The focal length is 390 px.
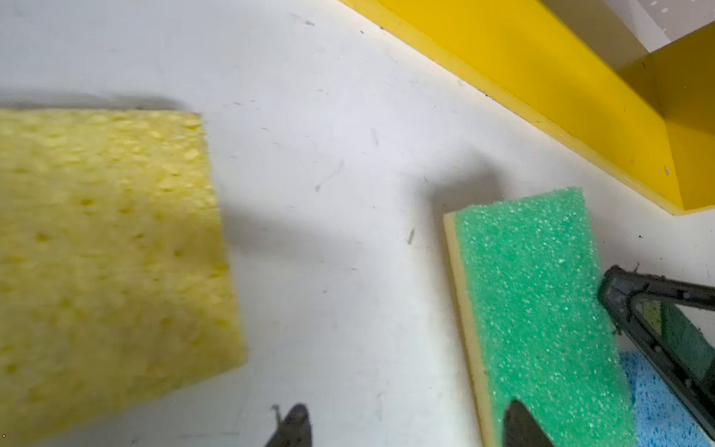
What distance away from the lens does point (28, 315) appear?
104 millimetres

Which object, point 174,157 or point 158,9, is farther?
point 158,9

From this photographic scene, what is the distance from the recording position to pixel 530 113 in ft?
0.859

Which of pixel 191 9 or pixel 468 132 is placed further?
pixel 468 132

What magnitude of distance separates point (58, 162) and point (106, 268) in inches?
1.11

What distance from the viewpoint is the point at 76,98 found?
129mm

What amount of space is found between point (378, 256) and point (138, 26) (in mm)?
120

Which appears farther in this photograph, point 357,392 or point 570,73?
point 570,73

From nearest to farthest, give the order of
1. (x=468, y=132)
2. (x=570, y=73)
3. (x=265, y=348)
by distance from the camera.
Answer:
1. (x=265, y=348)
2. (x=468, y=132)
3. (x=570, y=73)

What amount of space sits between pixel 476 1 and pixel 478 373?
21.4 cm

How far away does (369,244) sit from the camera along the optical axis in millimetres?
176

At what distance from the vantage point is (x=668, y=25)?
0.589 metres

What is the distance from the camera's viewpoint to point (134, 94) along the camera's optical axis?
0.451 feet

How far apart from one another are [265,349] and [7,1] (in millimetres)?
125

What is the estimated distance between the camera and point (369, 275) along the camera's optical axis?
17.3cm

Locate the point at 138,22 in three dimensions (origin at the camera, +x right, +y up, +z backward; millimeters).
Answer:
(-74, 65, -142)

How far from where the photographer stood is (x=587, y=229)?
0.181 m

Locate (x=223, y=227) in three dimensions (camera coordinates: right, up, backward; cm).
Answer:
(-4.5, -0.1, -14.6)

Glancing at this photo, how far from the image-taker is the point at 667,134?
1.342 ft

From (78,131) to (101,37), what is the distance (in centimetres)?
4.0

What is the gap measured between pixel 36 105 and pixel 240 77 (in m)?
0.062

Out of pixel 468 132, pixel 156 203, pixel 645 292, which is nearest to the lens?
pixel 156 203

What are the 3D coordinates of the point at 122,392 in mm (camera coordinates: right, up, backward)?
(-58, -39, -111)
